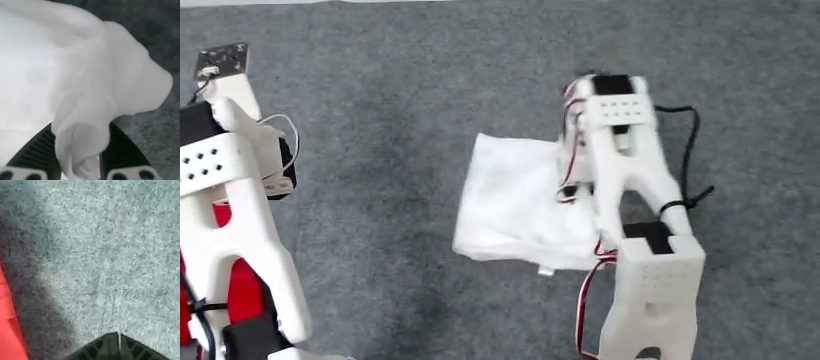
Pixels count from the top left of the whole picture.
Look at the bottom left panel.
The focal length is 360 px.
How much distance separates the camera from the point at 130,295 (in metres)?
0.229

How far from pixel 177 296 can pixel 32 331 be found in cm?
9.7

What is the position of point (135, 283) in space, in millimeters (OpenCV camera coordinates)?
(29, 8, 227)

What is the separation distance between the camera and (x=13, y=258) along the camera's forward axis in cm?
23.4

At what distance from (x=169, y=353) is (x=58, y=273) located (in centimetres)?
9.0

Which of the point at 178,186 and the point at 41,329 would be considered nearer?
the point at 178,186

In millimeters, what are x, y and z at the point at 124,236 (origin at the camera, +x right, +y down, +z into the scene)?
(21, -21, 222)

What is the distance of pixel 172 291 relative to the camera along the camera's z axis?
8.85 inches

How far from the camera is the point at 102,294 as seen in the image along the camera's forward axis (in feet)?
0.757

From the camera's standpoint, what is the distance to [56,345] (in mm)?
242

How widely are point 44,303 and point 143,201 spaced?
0.090 metres

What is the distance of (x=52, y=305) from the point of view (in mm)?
236

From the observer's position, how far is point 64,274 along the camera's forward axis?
0.231m

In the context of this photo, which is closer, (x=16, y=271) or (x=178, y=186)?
(x=178, y=186)

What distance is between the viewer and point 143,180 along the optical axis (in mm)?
214

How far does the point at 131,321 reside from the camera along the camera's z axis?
23.2 centimetres

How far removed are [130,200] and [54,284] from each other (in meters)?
0.071

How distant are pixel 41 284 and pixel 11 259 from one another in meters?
0.024

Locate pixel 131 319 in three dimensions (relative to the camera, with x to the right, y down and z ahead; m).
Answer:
(0.027, 0.032, 0.232)

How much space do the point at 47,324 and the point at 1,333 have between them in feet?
0.150
